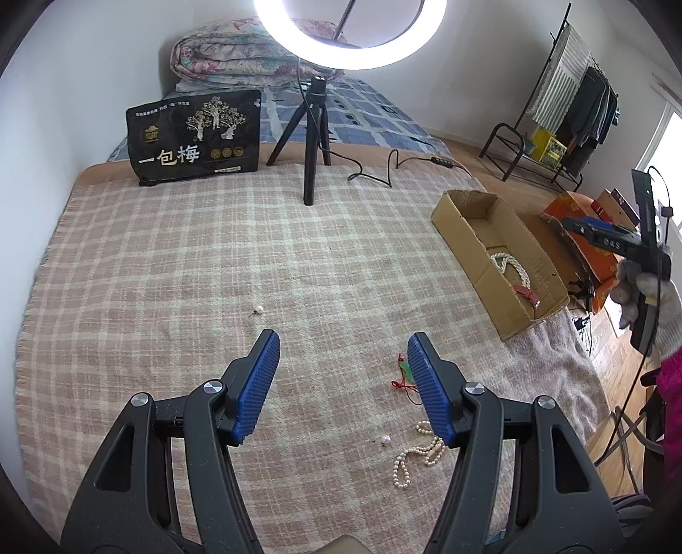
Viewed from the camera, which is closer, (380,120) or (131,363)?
(131,363)

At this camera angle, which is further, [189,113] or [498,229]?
[498,229]

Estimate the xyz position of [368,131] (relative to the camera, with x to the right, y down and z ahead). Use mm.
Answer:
(80, -410, 707)

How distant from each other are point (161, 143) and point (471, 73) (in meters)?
2.031

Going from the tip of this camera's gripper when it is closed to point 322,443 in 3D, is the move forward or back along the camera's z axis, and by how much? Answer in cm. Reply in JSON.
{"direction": "forward", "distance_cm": 7.5}

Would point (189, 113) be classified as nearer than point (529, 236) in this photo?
Yes

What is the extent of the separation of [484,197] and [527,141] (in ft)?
5.915

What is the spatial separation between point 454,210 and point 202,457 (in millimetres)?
417

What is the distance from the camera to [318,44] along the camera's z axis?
253 mm

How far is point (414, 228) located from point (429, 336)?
0.196 m

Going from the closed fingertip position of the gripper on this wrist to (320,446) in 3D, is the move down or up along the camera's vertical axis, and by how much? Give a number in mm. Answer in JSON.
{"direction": "down", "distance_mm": 131}

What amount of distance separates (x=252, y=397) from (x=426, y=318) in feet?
0.904

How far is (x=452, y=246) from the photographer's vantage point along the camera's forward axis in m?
0.402

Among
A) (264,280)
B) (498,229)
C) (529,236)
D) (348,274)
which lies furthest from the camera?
(498,229)

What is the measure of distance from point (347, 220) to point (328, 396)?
0.833 feet

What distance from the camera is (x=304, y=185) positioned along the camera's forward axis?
1.338 feet

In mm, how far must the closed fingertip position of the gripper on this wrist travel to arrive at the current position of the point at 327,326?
155

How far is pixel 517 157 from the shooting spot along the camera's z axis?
1.448 m

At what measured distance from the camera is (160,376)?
199 millimetres

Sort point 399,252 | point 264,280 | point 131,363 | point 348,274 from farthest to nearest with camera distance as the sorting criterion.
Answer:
1. point 399,252
2. point 348,274
3. point 264,280
4. point 131,363

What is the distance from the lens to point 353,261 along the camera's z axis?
0.350 meters

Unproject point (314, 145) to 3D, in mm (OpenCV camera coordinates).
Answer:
(-42, -189, 374)

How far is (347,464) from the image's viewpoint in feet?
0.643

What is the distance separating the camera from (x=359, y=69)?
0.299 m

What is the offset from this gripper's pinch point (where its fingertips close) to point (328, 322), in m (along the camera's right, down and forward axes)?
(-0.014, 0.025, 0.155)

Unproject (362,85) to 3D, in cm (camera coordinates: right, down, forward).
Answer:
(11.5, -98.1, 116.5)

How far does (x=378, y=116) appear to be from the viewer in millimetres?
846
